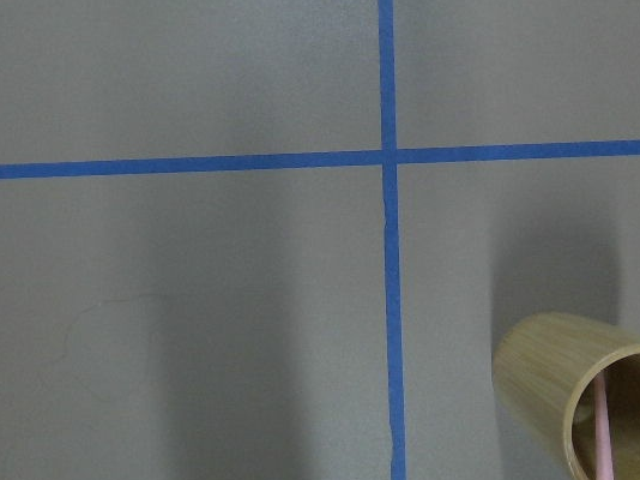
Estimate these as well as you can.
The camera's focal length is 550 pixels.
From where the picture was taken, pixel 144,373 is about 38.1 centimetres away.
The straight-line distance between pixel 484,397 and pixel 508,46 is 23.3 centimetres.
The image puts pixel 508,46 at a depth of 36.6 centimetres.
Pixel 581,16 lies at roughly 36.2 centimetres from the camera.
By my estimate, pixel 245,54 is 37.7 centimetres from the camera.
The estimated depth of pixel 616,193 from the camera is 36.2 centimetres.
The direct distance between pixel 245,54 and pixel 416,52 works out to 11.6 centimetres.
